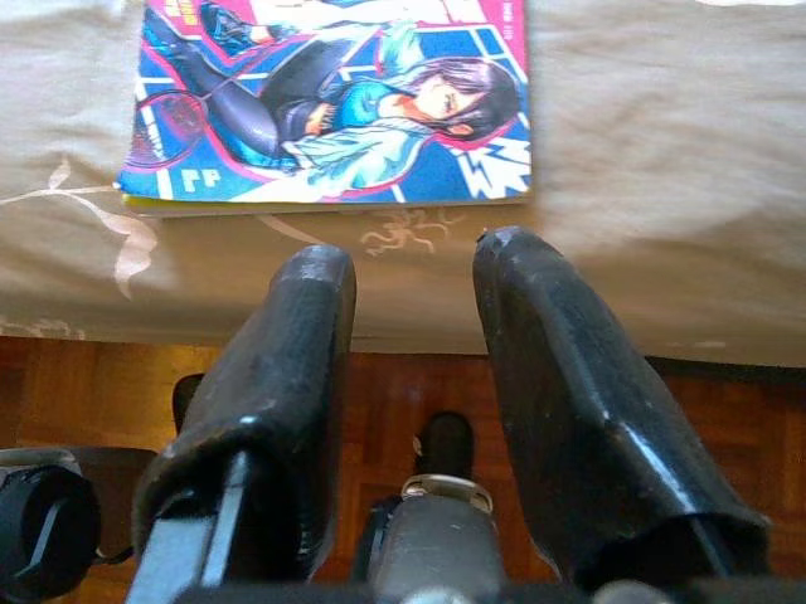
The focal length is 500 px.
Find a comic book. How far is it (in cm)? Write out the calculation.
Pixel: (281, 103)
Edge pixels: (136, 106), (528, 106)
Apparent span = 528 - 136 = 392 px
Real span ≈ 20.8 cm
Depth = focal length · real span / apparent span = 500 · 20.8 / 392 = 26.5 cm
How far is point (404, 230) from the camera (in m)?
0.268
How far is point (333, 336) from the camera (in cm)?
6.6
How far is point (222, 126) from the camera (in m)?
0.266
